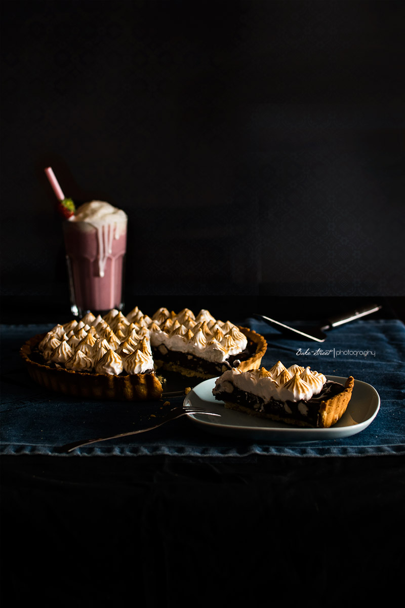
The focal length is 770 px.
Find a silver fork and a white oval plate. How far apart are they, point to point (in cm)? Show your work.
Silver fork: at (161, 421), depth ~ 67.9 cm
White oval plate: at (282, 430), depth ~ 64.6 cm
Gap in the image plane ~ 10.3 cm
Depth gap = 67.9 - 64.6 = 3.3 cm
Straight-line distance = sqrt(gap in the image plane**2 + depth gap**2) = sqrt(10.3**2 + 3.3**2) = 10.8 cm
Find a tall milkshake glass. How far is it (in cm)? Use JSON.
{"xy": [96, 258], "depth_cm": 105.5}
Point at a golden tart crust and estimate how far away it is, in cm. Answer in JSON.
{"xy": [120, 380], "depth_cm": 75.6}
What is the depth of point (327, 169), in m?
0.885
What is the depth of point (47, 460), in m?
0.650
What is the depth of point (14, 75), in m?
0.957
